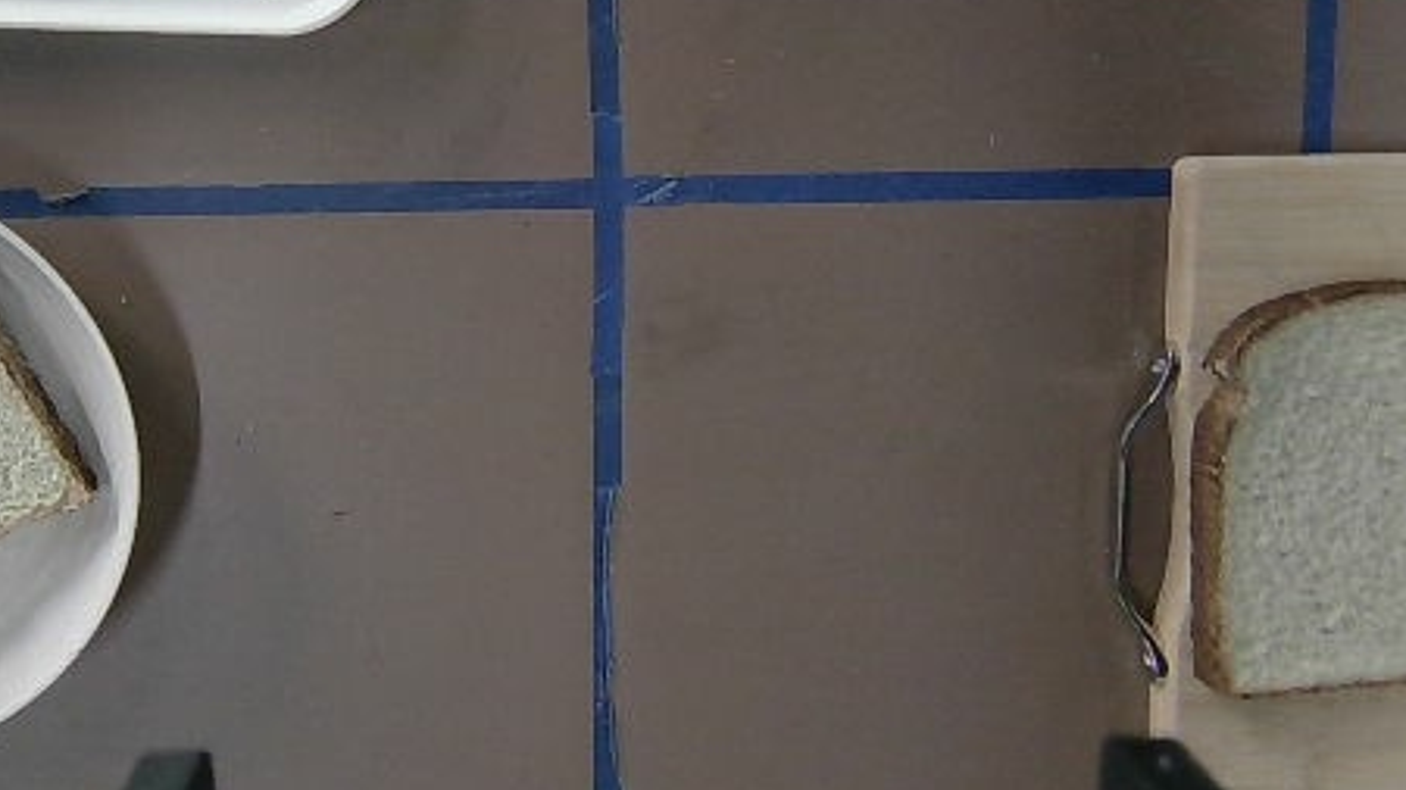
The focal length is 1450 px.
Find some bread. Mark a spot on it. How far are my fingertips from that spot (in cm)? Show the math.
Where the fingertips would meet: pixel (647, 776), depth ≈ 16.0 cm
Bread: pixel (1357, 438), depth ≈ 47.0 cm
Ahead = object depth - fingertip depth = 47.0 - 16.0 = 31.0 cm
Right of the fingertips ≈ 25.3 cm
Down from the fingertips ≈ 0.3 cm
Distance = √(ahead² + right² + down²) = √(31.0² + 25.3² + 0.3²) = 40.0 cm
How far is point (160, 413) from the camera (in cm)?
49.4
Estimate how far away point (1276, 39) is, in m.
0.48
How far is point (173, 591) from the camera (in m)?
0.50
